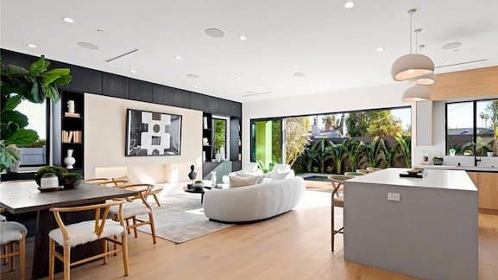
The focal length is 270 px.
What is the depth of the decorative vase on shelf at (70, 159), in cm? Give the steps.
Edge pixels: (67, 149), (72, 169)
True size ≈ 39.5 cm
Size in the image = √((72 - 67)² + (169 - 149)²) = 21 px
Depth = focal length · true size / size in the image = 270 · 39.5 / 21 = 507.9 cm
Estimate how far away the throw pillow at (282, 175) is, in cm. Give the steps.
Edge pixels: (273, 176), (290, 173)
True size ≈ 34.0 cm
Size in the image = √((290 - 273)² + (176 - 173)²) = 17 px
Depth = focal length · true size / size in the image = 270 · 34.0 / 17 = 540.0 cm
